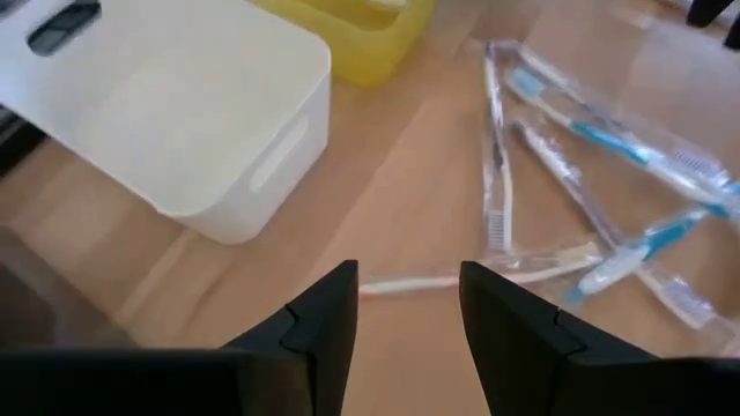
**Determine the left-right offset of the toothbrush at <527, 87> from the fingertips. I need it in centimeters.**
12 right

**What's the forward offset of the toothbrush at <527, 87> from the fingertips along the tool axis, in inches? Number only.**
9

